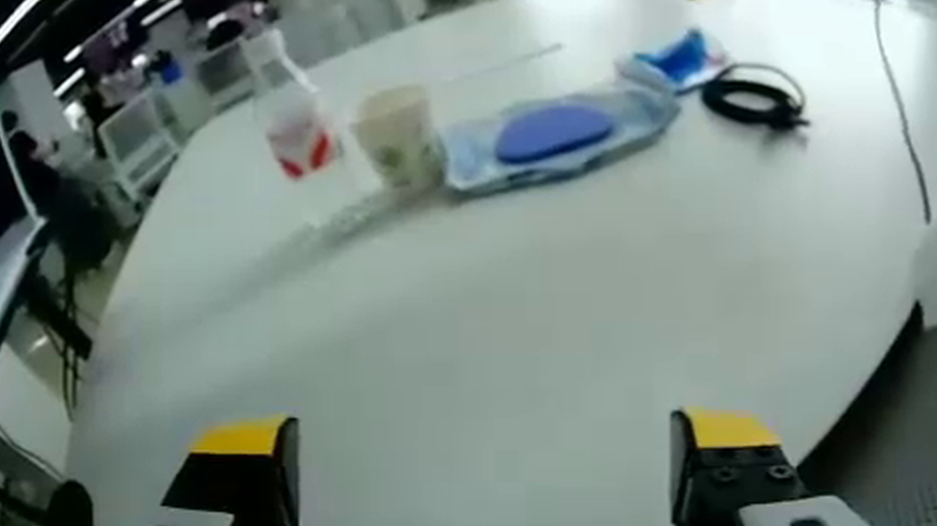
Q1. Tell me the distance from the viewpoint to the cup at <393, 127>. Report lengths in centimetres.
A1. 32.2 cm

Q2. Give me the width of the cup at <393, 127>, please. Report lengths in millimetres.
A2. 62 mm

